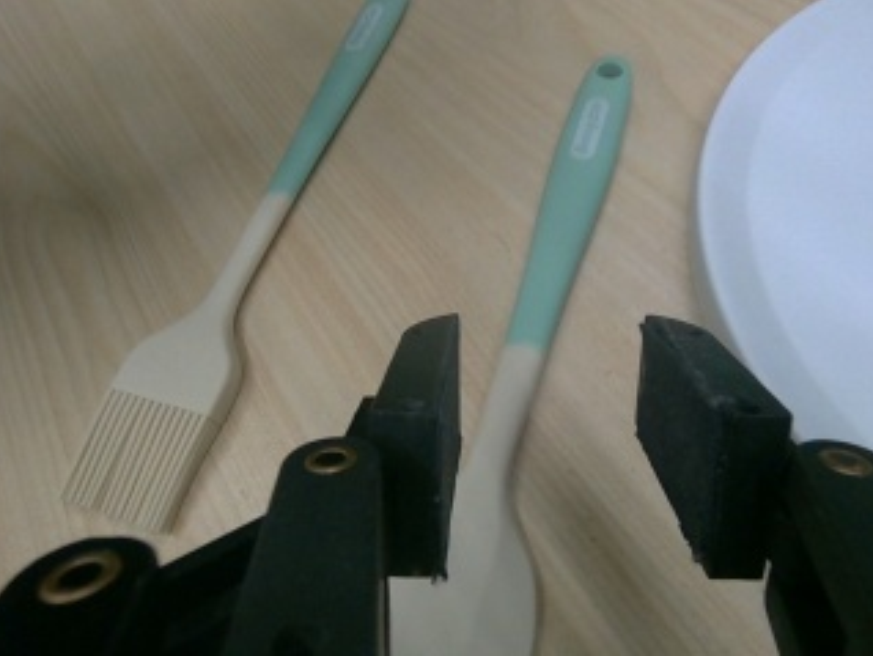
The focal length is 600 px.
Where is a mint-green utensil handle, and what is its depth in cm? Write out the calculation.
Location: (586, 146)
Edge pixels: (545, 194), (600, 210)
Size in the image = sqrt((600 - 545)**2 + (210 - 194)**2) = 57 px
True size ~ 1.6 cm
Depth = focal length * true size / size in the image = 600 * 1.6 / 57 = 16.8 cm
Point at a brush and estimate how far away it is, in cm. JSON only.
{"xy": [171, 399], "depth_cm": 15.4}
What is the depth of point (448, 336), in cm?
9.2
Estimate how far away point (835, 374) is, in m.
0.133
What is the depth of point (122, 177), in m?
0.197
